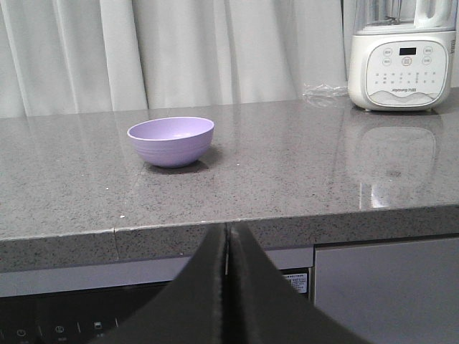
Q1. The small bowl, left of the hand or right of it?
A1. Easy: left.

Q2. tcp to the small bowl along the approach axis, how far
Measure in cm.
A2. 36.8 cm in the pointing direction.

